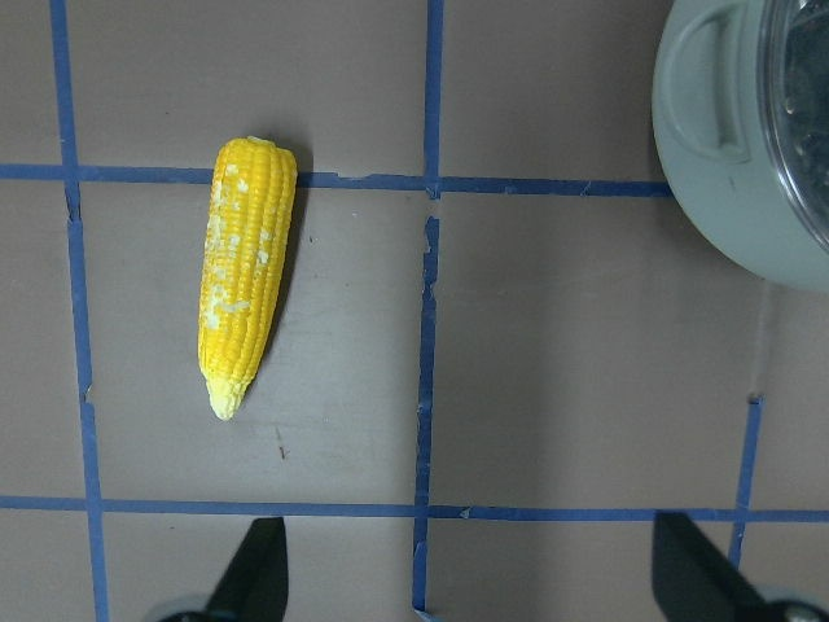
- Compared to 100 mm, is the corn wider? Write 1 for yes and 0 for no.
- 0
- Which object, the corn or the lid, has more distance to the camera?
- The corn is the farther one.
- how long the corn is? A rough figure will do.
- Around 183 mm long.
